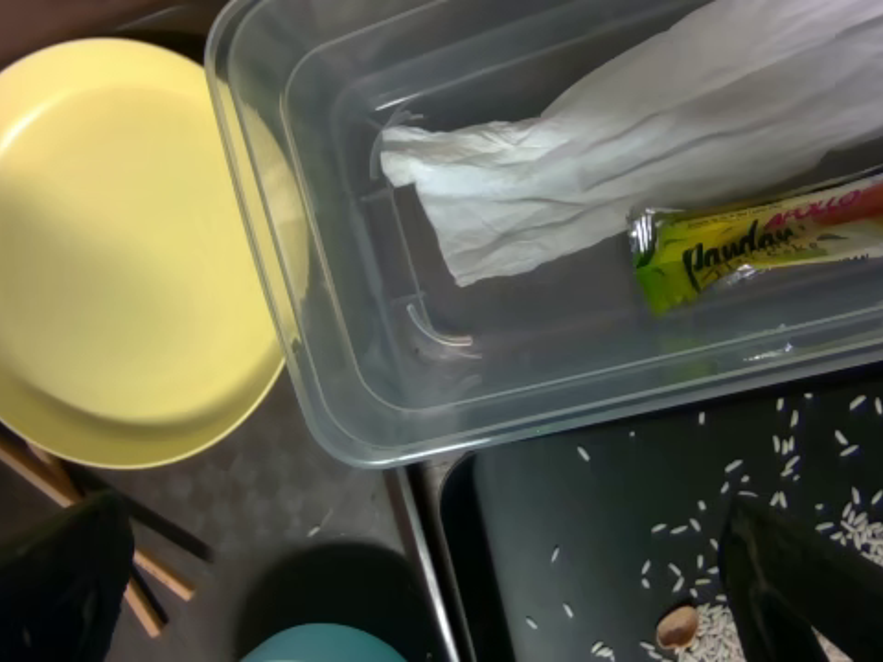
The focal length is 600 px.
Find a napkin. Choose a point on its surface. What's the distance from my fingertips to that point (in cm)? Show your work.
Where the fingertips would meet: pixel (416, 547), depth ≈ 9.5 cm
Napkin: pixel (665, 127), depth ≈ 21.7 cm
Ahead = object depth - fingertip depth = 21.7 - 9.5 = 12.2 cm
Right of the fingertips ≈ 9.0 cm
Down from the fingertips ≈ -10.8 cm
Straight-line distance = √(ahead² + right² + down²) = √(12.2² + 9.0² + (-10.8)²) = 18.6 cm
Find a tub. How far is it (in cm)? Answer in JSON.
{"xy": [460, 359], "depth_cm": 25.3}
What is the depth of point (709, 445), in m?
0.245
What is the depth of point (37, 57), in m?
0.253
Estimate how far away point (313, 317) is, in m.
0.174
